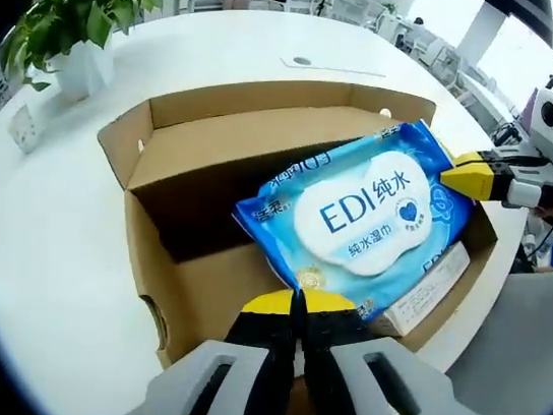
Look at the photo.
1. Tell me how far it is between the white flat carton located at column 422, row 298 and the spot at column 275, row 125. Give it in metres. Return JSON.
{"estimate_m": 0.197}
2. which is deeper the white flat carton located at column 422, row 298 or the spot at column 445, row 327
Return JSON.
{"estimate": "spot at column 445, row 327"}
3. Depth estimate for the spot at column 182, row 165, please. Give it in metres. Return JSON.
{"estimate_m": 0.125}
